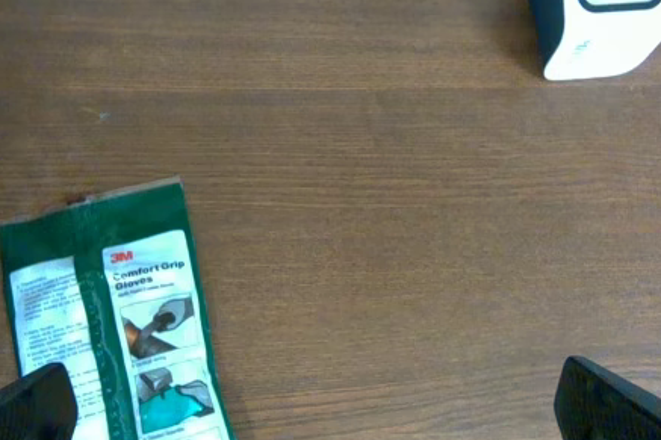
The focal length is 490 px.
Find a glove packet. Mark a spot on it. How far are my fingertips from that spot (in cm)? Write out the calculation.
Where the fingertips would meet: at (314, 389), depth ≈ 9.5 cm
Glove packet: at (121, 351), depth ≈ 34.0 cm
Forward = object depth - fingertip depth = 34.0 - 9.5 = 24.5 cm
Right of the fingertips ≈ -13.7 cm
Down from the fingertips ≈ 6.1 cm
Total distance = sqrt(forward^2 + right^2 + down^2) = sqrt(24.5^2 + (-13.7)^2 + 6.1^2) = 28.7 cm
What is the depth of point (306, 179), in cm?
39.8
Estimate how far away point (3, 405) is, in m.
0.074
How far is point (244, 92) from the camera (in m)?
0.415
